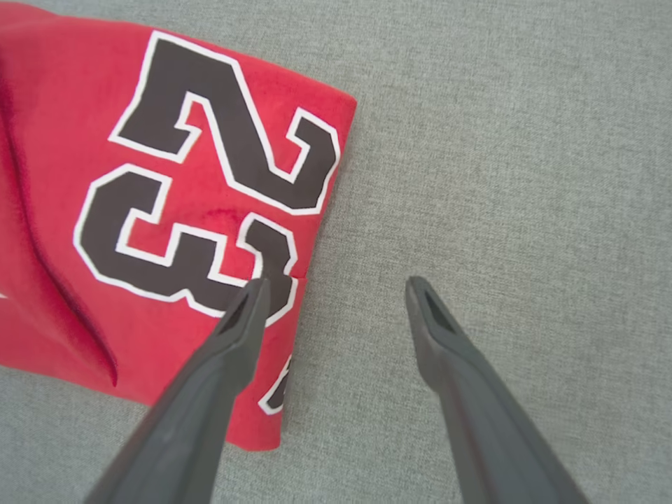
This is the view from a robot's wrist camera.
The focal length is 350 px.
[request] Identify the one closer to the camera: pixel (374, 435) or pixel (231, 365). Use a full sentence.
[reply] Out of pixel (374, 435) and pixel (231, 365), closest to the camera is pixel (231, 365).
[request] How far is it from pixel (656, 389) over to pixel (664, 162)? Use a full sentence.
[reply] The straight-line distance between pixel (656, 389) and pixel (664, 162) is 9.3 centimeters.
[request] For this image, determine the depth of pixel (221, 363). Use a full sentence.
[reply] Pixel (221, 363) appears at a camera distance of 7.3 centimeters.
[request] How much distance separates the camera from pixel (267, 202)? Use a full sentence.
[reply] From the lens, pixel (267, 202) is about 12.1 centimeters away.
